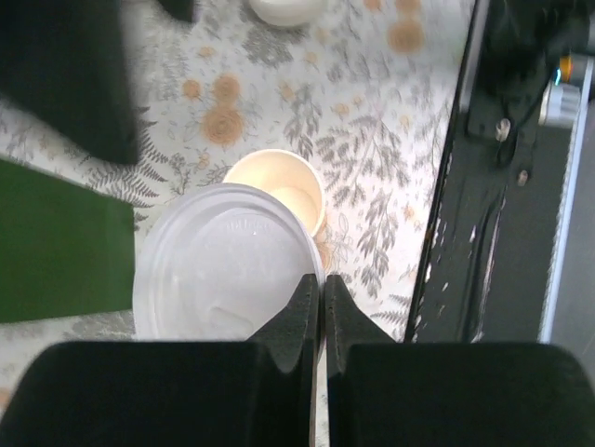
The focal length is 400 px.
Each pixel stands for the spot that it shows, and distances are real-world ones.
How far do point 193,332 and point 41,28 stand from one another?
12.5cm

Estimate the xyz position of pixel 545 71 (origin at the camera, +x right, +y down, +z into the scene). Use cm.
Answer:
(25.5, -15.7, 39.0)

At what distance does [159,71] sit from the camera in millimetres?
458

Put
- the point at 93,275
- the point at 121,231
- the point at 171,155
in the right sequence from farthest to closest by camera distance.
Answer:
the point at 171,155 → the point at 121,231 → the point at 93,275

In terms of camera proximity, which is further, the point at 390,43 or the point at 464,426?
the point at 390,43

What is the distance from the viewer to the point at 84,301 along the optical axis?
13.64 inches

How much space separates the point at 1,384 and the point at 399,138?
48.5cm

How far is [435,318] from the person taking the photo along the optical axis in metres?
0.385

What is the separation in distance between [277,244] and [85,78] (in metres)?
0.089

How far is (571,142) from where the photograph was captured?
387 mm

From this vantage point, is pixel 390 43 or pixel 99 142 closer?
pixel 99 142

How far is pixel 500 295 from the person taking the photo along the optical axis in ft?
1.237

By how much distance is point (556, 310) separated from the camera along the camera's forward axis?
1.211ft

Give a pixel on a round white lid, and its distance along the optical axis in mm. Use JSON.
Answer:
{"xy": [218, 266], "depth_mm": 170}

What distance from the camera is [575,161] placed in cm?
38.5

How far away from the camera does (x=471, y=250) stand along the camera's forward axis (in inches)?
15.31

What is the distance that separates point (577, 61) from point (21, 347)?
2.157 feet

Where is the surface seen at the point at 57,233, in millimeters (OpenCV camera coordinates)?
(-184, 8, 322)
